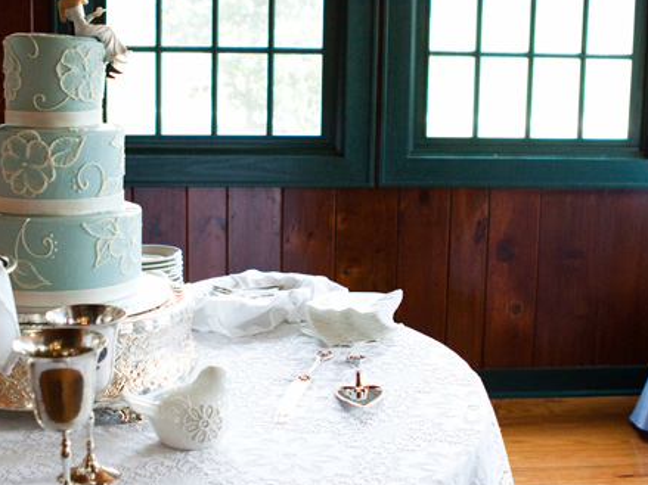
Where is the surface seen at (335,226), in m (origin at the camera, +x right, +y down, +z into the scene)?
(0.04, -0.05, 2.89)

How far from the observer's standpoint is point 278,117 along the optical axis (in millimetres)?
2877

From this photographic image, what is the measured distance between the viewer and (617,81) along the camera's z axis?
9.85 ft

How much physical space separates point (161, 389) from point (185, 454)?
19cm

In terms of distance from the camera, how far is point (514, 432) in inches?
114

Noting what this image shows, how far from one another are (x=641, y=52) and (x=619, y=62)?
0.24 ft

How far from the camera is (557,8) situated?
294 centimetres

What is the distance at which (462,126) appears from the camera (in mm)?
2960

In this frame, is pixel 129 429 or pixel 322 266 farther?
pixel 322 266

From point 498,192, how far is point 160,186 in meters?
1.05

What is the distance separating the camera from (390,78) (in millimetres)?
2839

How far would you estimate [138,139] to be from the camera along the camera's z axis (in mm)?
2829

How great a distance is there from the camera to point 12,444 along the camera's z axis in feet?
3.55

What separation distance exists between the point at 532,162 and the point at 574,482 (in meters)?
0.97

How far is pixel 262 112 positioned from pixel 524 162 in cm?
83

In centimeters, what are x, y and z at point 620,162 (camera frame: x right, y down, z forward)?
(93, -25, 295)

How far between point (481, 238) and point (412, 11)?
74cm

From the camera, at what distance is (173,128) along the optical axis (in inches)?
112

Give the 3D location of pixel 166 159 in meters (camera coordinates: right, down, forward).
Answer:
(-0.47, -0.25, 2.78)

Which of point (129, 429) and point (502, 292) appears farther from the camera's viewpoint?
point (502, 292)
